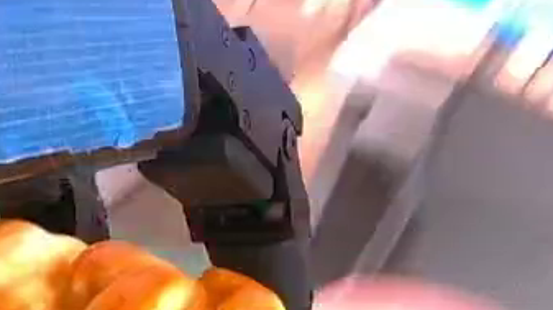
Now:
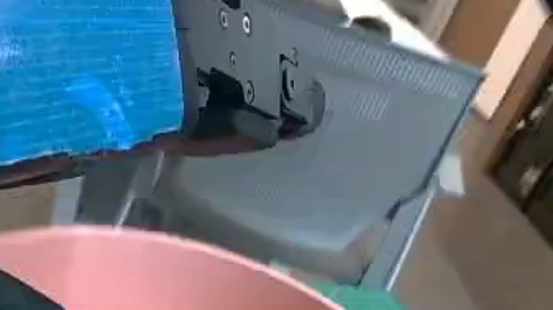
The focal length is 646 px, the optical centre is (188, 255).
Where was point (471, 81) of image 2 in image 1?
out of view
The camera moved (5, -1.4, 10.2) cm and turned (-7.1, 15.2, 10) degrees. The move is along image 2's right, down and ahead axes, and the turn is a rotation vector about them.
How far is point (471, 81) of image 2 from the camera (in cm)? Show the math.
Same point in image 1: out of view, so can't triangulate
Estimated depth ≈ 93.3 cm
